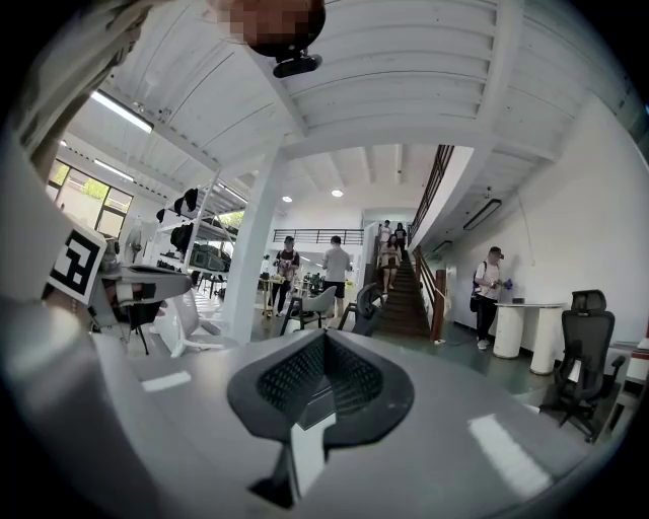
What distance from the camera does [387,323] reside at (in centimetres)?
305.8

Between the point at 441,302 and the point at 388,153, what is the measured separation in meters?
4.985

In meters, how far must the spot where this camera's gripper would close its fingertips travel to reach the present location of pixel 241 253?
1.534

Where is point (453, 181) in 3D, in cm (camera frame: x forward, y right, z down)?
(169.7, 178.5, -107.6)

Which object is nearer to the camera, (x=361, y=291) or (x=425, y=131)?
(x=361, y=291)

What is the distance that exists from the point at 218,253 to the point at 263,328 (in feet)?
4.329

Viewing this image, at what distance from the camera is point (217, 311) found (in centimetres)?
130.9

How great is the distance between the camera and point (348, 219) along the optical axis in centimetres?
643.0

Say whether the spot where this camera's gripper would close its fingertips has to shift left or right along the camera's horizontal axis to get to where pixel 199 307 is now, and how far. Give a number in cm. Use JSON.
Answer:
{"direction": "left", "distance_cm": 132.5}

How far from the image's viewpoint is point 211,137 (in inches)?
62.48

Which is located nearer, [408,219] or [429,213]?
[429,213]

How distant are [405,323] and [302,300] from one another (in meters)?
2.685

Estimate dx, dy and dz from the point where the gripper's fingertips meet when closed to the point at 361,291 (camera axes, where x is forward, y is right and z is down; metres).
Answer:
(0.594, 0.159, 0.110)

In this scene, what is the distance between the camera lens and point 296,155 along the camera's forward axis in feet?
5.695

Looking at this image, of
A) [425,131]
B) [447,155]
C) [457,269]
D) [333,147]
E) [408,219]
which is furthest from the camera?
[408,219]

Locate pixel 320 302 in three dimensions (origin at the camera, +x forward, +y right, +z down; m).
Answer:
(1.428, -0.080, 0.440)

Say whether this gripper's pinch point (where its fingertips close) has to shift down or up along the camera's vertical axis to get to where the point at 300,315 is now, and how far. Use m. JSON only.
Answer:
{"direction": "down", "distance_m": 0.495}

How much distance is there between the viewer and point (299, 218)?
23.432 feet

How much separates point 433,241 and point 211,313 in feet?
17.593

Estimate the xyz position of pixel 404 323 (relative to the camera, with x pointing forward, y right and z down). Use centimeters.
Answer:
(296.7, 162.5, 145.9)

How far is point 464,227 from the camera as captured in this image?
7.954ft

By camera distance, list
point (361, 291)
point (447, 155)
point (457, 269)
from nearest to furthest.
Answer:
point (361, 291) → point (447, 155) → point (457, 269)

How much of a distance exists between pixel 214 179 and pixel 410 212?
6821mm

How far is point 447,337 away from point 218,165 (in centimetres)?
547.7

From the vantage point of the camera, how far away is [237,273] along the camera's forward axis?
134.3cm

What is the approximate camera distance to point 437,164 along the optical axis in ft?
8.230

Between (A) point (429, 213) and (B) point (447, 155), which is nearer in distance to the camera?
(B) point (447, 155)
